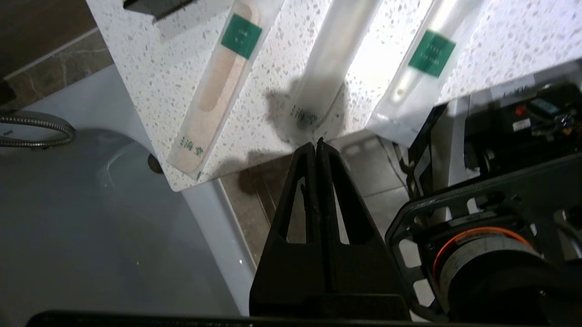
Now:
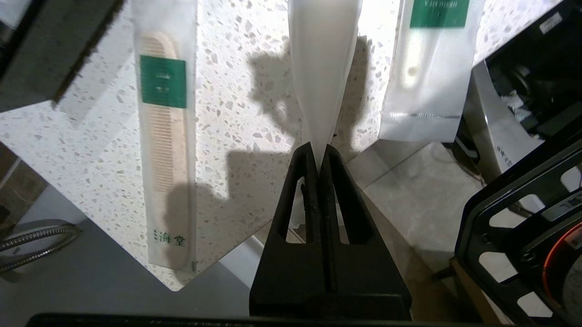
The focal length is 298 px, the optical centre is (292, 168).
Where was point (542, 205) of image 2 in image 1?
[450, 217]
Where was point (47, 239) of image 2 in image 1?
[45, 131]
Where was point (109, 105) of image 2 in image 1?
[194, 36]
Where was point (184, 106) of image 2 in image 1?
[247, 58]
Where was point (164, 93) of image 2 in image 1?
[238, 44]
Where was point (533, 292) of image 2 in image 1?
[425, 280]
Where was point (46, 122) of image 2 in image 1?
[141, 30]
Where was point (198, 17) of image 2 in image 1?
[283, 5]
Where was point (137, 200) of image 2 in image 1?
[181, 110]
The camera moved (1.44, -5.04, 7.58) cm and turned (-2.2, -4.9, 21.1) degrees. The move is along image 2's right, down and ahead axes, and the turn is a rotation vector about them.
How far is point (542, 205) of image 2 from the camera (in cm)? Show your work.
Same point in image 1: (450, 217)
Lens distortion: small
With the camera's turn undone = (450, 217) rotated by (2.2, 4.9, -21.1) degrees = (489, 140)
Disparity in y = 140 − 205 = -65 px
Pixels from centre = 140 − 168 = -28 px
Depth = (focal length × move down − pixels from centre × move ahead) ÷ disparity = (298 × (-5.04) − (-28) × 7.58) ÷ (-65) = (-1501.92 − (-212.24)) ÷ (-65) = -1289.68 ÷ (-65) = 19.8 cm
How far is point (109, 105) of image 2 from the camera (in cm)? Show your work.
Same point in image 1: (194, 36)
Lens distortion: small
With the camera's turn undone = (194, 36) rotated by (2.2, 4.9, -21.1) degrees = (178, 66)
Disparity in x = 178 − 109 = 69 px
Pixels from centre = 178 − 292 = -114 px
Depth = (focal length × move right − pixels from centre × move ahead) ÷ disparity = (298 × 1.44 − (-114) × 7.58) ÷ 69 = (429.12 − (-864.12)) ÷ 69 = 1293.24 ÷ 69 = 18.7 cm
